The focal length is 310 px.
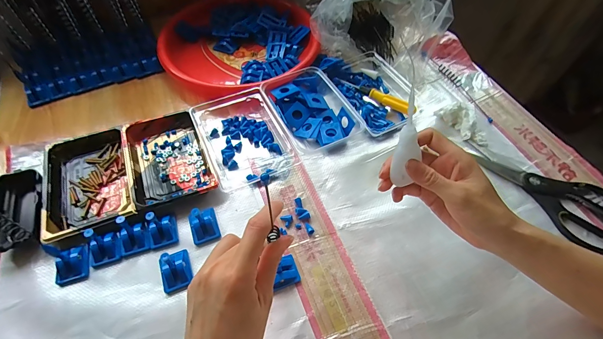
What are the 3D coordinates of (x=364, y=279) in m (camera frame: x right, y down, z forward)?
(0.076, 0.132, 0.367)

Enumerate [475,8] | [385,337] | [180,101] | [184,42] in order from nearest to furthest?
[385,337] → [180,101] → [184,42] → [475,8]

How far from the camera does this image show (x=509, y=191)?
43.7 centimetres

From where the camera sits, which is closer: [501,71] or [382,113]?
[382,113]

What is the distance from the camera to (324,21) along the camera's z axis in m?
0.587

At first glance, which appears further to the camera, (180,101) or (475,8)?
(475,8)

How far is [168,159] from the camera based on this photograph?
0.466 meters

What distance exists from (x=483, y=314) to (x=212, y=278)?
1.003ft

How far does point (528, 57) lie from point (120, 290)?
1.714 m

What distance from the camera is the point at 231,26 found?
0.633 metres

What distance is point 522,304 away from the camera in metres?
0.352

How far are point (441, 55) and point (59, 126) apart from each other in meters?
0.713

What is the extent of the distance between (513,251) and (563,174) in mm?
255

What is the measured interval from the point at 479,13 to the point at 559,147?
109.6 centimetres

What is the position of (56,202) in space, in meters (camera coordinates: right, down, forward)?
(-0.331, 0.045, 0.413)

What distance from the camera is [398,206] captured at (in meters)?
0.422

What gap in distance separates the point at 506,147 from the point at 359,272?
1.038ft

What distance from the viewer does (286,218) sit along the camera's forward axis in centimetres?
40.9

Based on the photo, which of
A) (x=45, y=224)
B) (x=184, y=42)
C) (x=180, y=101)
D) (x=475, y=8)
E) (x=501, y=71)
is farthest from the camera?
(x=501, y=71)

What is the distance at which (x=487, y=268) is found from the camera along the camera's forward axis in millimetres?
372

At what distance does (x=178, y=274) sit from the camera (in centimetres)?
35.7

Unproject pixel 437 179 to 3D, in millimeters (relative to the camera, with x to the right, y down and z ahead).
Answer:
(132, 10, 298)
